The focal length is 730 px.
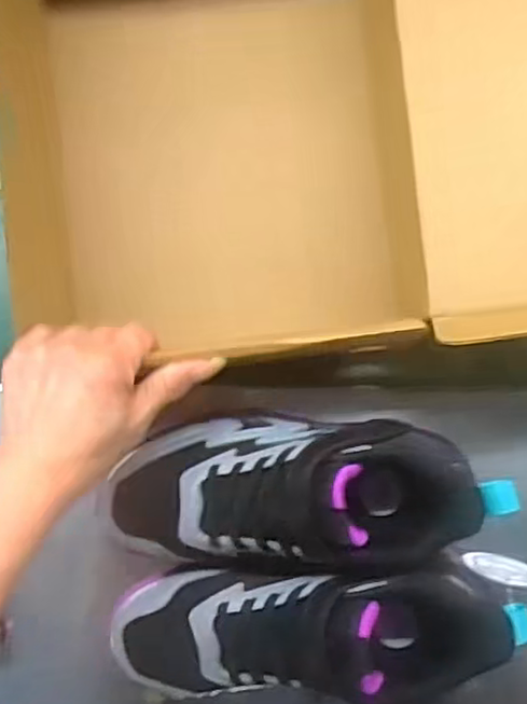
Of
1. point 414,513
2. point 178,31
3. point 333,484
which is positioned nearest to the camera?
point 333,484

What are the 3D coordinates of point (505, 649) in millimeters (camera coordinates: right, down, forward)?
(119, 145, 348)

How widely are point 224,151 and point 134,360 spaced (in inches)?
8.29

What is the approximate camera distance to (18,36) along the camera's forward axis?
0.463 meters

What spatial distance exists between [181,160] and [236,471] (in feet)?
0.787

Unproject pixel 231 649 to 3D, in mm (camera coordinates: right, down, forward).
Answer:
(-18, 165, 396)

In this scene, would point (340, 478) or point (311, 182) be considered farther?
point (311, 182)

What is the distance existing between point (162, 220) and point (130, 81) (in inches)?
3.83

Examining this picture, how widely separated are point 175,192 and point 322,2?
6.80 inches

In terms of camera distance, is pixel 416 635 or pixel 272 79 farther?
pixel 272 79

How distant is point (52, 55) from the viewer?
0.503 metres

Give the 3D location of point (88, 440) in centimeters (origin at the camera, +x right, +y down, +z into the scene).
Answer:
(-8.8, 4.5, 36.7)

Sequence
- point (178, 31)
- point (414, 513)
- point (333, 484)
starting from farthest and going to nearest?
point (178, 31) > point (414, 513) > point (333, 484)

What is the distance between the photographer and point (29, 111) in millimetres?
460

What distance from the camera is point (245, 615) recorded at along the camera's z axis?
39.3 cm

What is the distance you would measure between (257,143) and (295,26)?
87 millimetres

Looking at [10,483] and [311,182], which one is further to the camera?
[311,182]

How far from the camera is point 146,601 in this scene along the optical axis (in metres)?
0.427

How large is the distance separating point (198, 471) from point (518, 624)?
0.617 ft

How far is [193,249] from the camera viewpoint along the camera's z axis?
20.67 inches

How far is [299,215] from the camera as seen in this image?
0.544 meters

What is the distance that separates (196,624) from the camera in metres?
0.406

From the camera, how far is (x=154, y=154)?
520 mm
